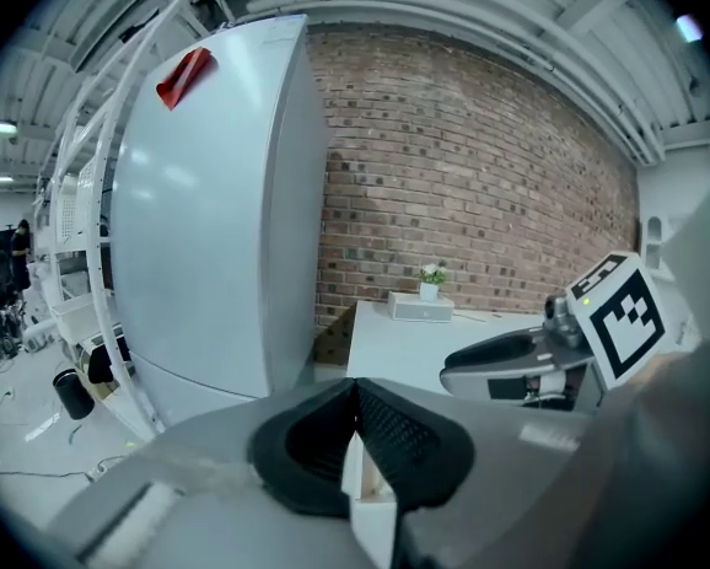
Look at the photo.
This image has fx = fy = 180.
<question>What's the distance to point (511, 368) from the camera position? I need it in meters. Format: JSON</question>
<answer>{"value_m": 0.111}</answer>
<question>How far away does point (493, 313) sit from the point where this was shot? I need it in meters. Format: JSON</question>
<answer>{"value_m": 0.843}</answer>
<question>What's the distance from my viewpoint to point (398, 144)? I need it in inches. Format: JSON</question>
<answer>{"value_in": 29.1}</answer>
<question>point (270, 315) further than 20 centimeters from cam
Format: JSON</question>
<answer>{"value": true}</answer>
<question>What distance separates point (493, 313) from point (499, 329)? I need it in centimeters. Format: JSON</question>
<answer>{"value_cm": 23.3}</answer>
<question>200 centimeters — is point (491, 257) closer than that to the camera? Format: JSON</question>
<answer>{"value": true}</answer>
